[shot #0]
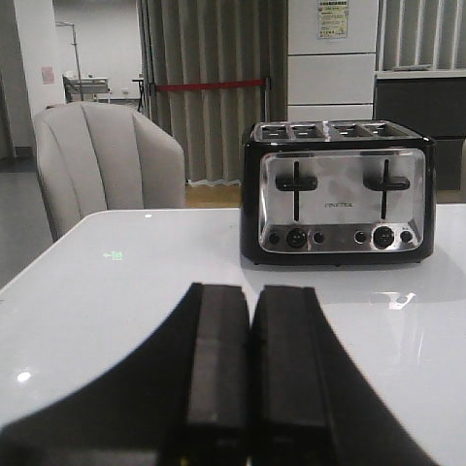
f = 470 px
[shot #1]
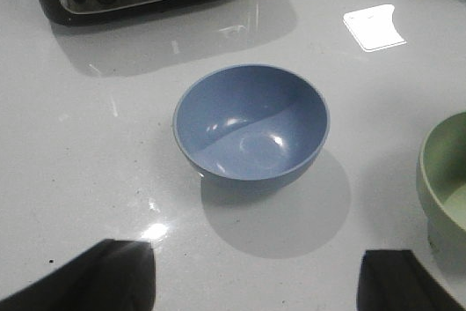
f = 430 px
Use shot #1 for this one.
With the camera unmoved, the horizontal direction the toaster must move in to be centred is right.
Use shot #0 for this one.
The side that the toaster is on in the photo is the right.
